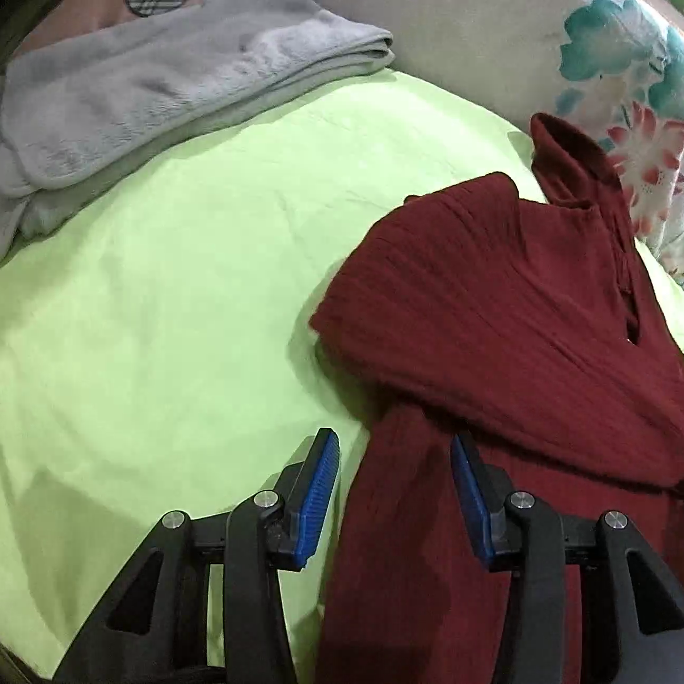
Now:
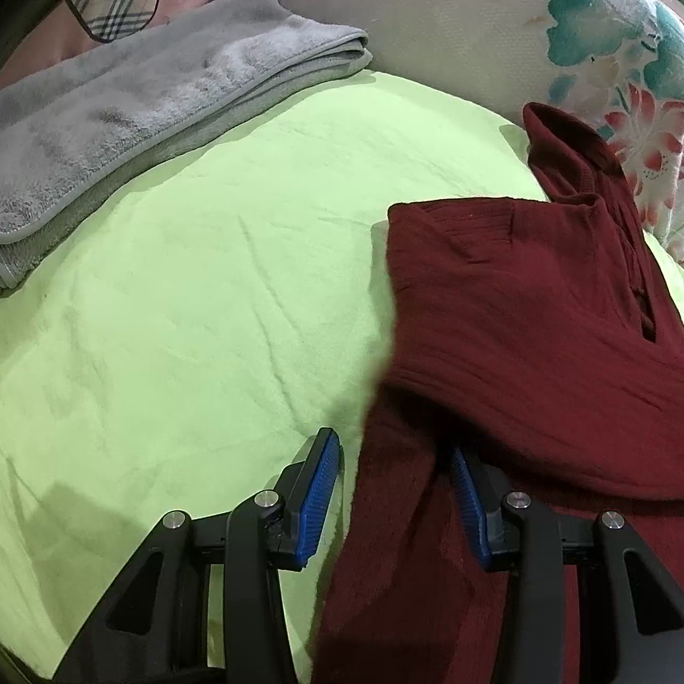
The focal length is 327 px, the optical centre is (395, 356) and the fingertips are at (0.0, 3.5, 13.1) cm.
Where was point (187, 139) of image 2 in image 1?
[225, 117]
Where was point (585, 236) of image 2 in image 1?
[578, 237]
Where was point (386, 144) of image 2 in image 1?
[405, 140]
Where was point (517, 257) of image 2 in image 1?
[516, 251]
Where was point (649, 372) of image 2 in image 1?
[629, 364]
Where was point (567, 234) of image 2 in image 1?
[562, 234]
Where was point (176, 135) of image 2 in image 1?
[216, 111]
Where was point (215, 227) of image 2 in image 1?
[253, 197]
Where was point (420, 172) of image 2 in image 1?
[435, 168]
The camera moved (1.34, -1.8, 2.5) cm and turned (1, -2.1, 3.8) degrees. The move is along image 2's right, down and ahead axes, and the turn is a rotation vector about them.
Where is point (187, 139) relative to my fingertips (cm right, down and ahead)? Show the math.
Match in image 1: (225, 117)
Lens distortion: too large to triangulate
Depth by eye ≈ 17.6 cm
Right of the camera ≈ -16.5 cm
Down from the camera ≈ -17.2 cm
Offset = (right, down, depth) - fingertips = (-16.5, -17.2, 17.6) - (0.0, 3.5, 13.1) = (-16.5, -20.7, 4.5) cm
Between the fingers? no
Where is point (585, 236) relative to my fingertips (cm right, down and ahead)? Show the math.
Match in image 1: (578, 237)
Lens distortion: too large to triangulate
Depth by eye ≈ 23.0 cm
Right of the camera ≈ 16.1 cm
Down from the camera ≈ -10.2 cm
Offset = (right, down, depth) - fingertips = (16.1, -10.2, 23.0) - (0.0, 3.5, 13.1) = (16.1, -13.7, 9.9) cm
Between the fingers? no
